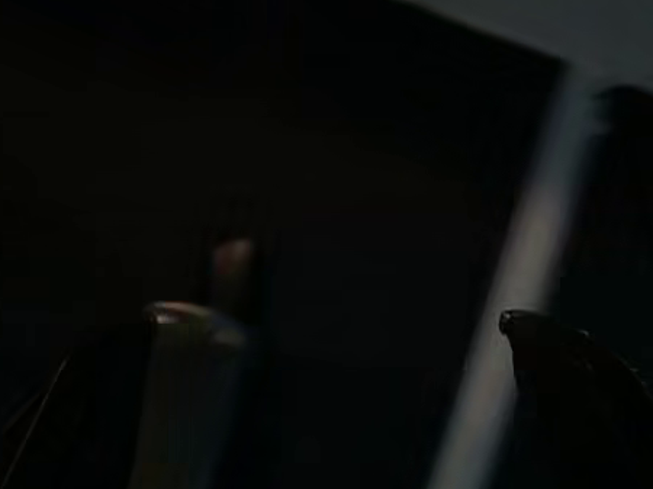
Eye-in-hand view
Input: Where along the depth axis is the surface at [512, 259], counting from the camera?
A: 11 cm
B: 20 cm
C: 71 cm
D: 38 cm
Output: C
Input: please estimate depth for the surface at [556, 81]
A: 150 cm
B: 72 cm
C: 34 cm
D: 315 cm
Output: B
Input: The surface at [536, 142] is how far from the surface at [524, 299]?
A: 11 cm
B: 7 cm
C: 18 cm
Output: C
Input: Tell me the distance from the viewpoint to the surface at [536, 142].
A: 24 cm
B: 42 cm
C: 71 cm
D: 121 cm
Output: C
Input: Find the depth of the surface at [524, 299].
A: 251 cm
B: 133 cm
C: 71 cm
D: 38 cm
Output: C
Input: Depth reading at the surface at [470, 488]?
A: 49 cm
B: 71 cm
Output: B
